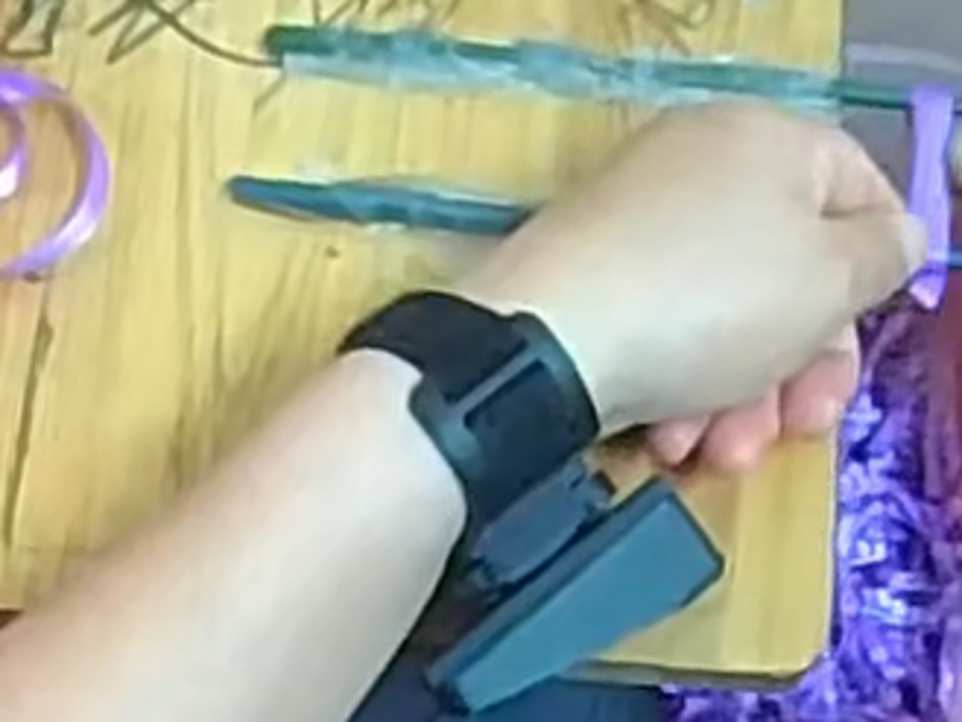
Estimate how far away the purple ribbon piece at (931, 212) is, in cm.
46.7
